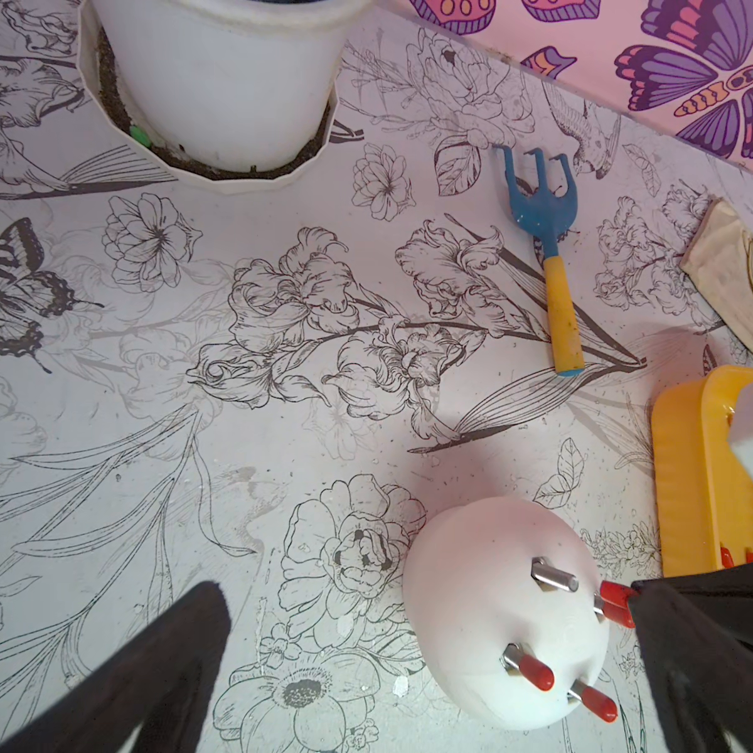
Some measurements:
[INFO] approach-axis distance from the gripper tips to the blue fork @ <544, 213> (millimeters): 349
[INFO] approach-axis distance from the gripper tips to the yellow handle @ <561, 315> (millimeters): 295
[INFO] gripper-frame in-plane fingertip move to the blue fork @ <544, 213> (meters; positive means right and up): [+0.102, +0.033]
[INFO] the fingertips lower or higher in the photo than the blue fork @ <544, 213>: lower
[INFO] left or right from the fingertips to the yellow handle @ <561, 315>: right
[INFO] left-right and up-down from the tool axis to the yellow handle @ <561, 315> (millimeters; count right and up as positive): [+114, -42]
